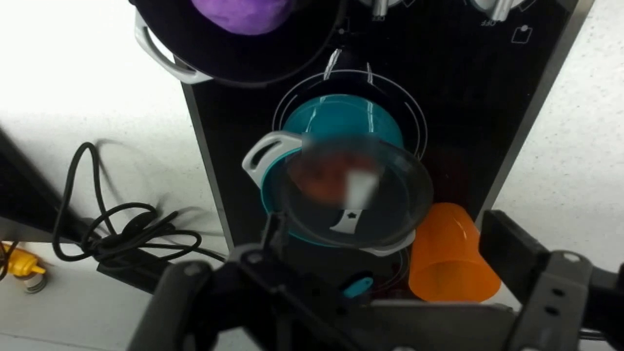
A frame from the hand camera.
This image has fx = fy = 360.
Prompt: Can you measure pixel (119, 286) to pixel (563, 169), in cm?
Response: 67.1cm

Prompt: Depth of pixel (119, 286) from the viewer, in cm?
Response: 62.6cm

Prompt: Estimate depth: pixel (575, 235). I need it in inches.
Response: 15.0in

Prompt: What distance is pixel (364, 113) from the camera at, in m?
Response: 0.272m

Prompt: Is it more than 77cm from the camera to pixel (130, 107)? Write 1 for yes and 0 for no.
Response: 0

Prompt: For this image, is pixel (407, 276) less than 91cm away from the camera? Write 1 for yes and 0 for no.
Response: 1

